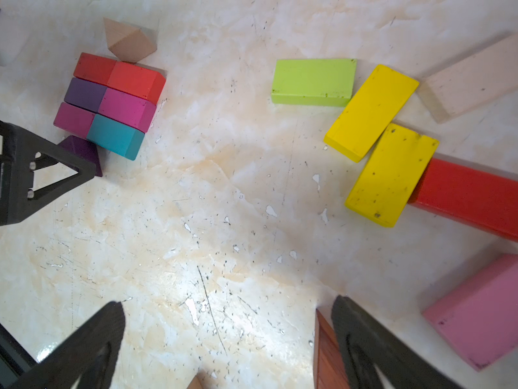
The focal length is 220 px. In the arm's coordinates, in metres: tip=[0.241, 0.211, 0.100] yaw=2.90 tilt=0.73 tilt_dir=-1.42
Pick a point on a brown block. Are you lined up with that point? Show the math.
Brown block: at (326, 353)
Where the gripper would land if it went straight down: (263, 277)
Error right in the picture ≈ 0.043 m
Error up in the picture ≈ -0.035 m
Picture right, in the arm's axes = (cos(yaw), sin(yaw)) = (cos(2.90), sin(2.90)) = (-0.971, 0.239)
Picture up, in the arm's axes = (-sin(yaw), cos(yaw)) = (-0.239, -0.971)
Move = error right × picture right + error up × picture up = 0.043 × (-0.971, 0.239) + (-0.035) × (-0.239, -0.971) = (-0.033, 0.044) m
New position = tip + move = (0.241, 0.211) + (-0.033, 0.044) = (0.208, 0.255) m
Distance to move = √((-0.033)² + 0.044²) = 0.055 m
Lined up (within 0.02 m)? 0.055 ≥ 0.02, so no
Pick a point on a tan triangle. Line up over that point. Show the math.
Tan triangle: at (128, 42)
Where the gripper would land if it went straight down: (263, 277)
Error right in the picture ≈ -0.130 m
Error up in the picture ≈ 0.214 m
Picture right, in the arm's axes = (cos(yaw), sin(yaw)) = (cos(2.90), sin(2.90)) = (-0.971, 0.239)
Picture up, in the arm's axes = (-sin(yaw), cos(yaw)) = (-0.239, -0.971)
Move = error right × picture right + error up × picture up = -0.130 × (-0.971, 0.239) + 0.214 × (-0.239, -0.971) = (0.075, -0.239) m
New position = tip + move = (0.241, 0.211) + (0.075, -0.239) = (0.316, -0.028) m
Distance to move = √(0.075² + (-0.239)²) = 0.250 m
Lined up before the move (within 0.02 m)? 0.250 ≥ 0.02, so no
